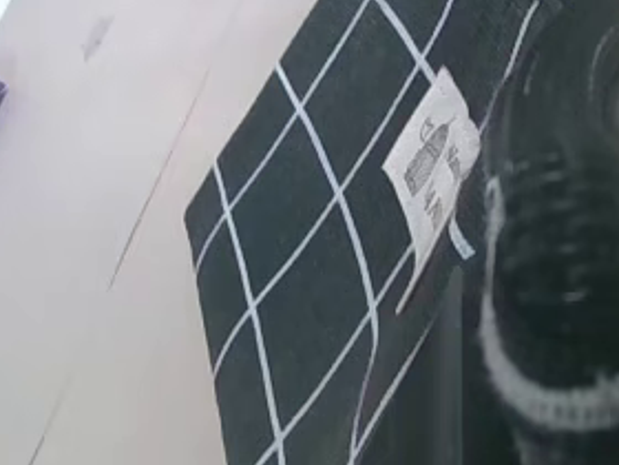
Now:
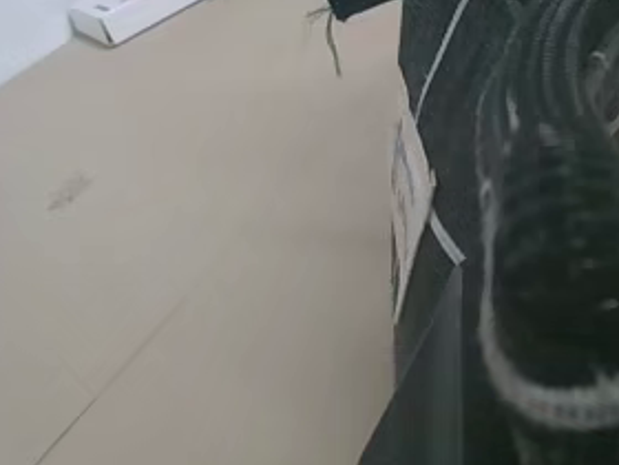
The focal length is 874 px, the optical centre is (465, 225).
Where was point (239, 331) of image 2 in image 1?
[259, 77]
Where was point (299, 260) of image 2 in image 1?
out of view
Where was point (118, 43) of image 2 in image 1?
out of view
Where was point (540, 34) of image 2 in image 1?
on the gripper
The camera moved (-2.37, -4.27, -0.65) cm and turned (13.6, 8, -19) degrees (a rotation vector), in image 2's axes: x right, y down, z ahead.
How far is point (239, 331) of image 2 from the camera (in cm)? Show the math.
In image 1: (259, 77)
Lens distortion: small
With the camera's turn undone = (259, 77) rotated by (-13.6, -8, 19) degrees = (160, 200)
Parallax in y = 200 − 331 = -131 px
Pixels from centre = 200 − 225 = -25 px
Depth = (focal length × move down − pixels from centre × move ahead) ÷ parallax = (874 × (-4.27) − (-25) × (-0.65)) ÷ (-131) = (-3731.98 − 16.25) ÷ (-131) = -3748.23 ÷ (-131) = 28.6 cm
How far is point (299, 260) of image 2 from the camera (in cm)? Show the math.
In image 1: out of view, so can't triangulate
Depth ≈ 31.0 cm
